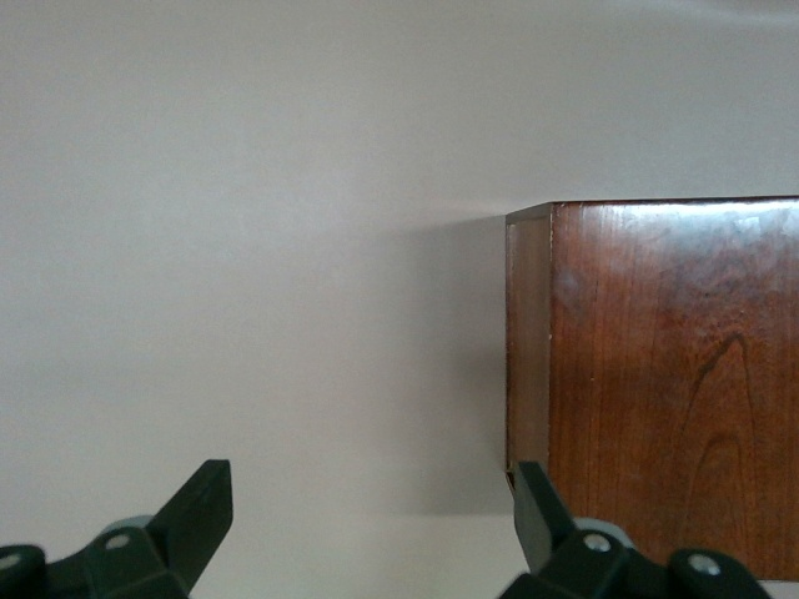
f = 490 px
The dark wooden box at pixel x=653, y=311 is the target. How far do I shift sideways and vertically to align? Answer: 22.1 centimetres to the right and 3.5 centimetres up
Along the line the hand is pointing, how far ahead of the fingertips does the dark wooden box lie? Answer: 24.7 centimetres
